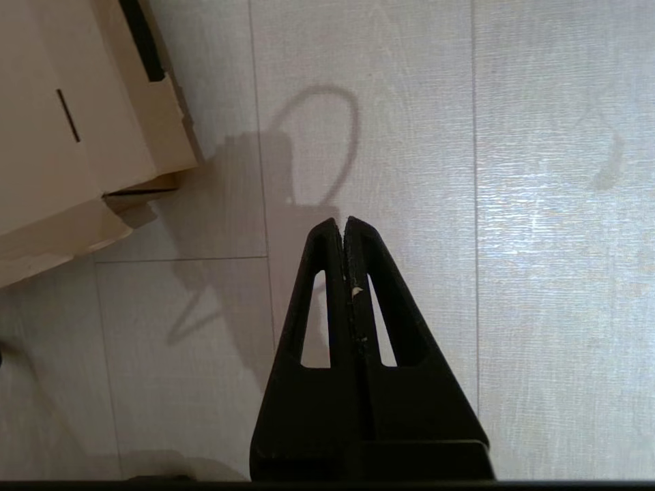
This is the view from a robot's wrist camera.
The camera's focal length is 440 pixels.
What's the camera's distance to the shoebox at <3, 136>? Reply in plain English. Its depth is about 33.3 cm.
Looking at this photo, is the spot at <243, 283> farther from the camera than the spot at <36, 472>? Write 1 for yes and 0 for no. 0
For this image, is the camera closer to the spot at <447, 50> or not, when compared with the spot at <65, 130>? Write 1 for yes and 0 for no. 0
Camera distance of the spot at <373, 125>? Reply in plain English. It's roughly 42.0 cm from the lens.
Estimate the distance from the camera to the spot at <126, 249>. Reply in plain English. Approximately 47.9 cm.
